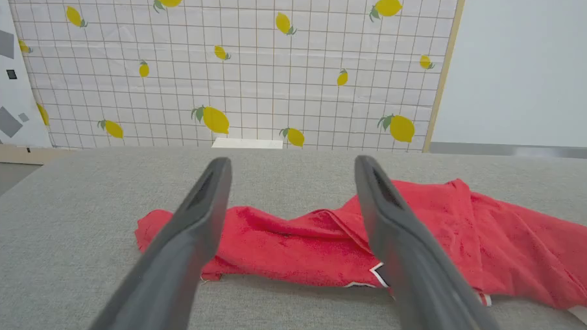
The surface at x=52, y=62 lies at a distance from the surface at x=330, y=294 of about 106.9 cm.
The surface at x=51, y=130 has a depth from the camera of 100.5 cm.
Between the surface at x=237, y=196 and the surface at x=30, y=70, the one closer to the camera is the surface at x=237, y=196.
Between the surface at x=52, y=62 and the surface at x=397, y=218, the greater distance from the camera belongs to the surface at x=52, y=62.
The camera sees the surface at x=521, y=259 at a depth of 26.1 cm.
